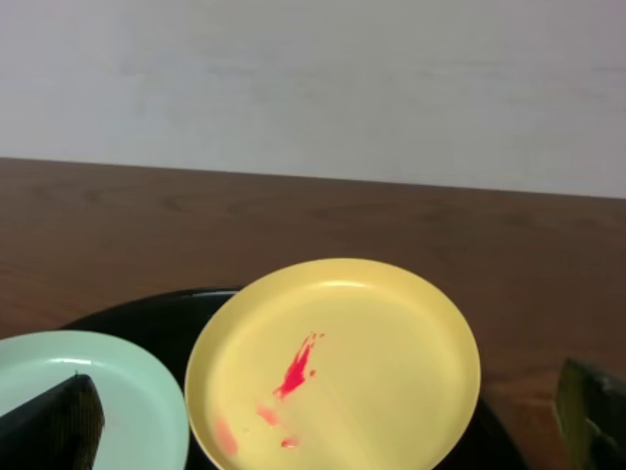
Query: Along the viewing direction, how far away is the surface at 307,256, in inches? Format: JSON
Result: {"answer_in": 18.0}
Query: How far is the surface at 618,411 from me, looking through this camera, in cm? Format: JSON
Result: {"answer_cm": 7.6}
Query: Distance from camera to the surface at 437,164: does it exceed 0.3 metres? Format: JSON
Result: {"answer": true}
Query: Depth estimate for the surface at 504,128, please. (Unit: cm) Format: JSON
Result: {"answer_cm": 56.0}
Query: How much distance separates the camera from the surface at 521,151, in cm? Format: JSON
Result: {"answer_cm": 57.0}
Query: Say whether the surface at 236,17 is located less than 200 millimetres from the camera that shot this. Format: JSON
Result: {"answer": false}
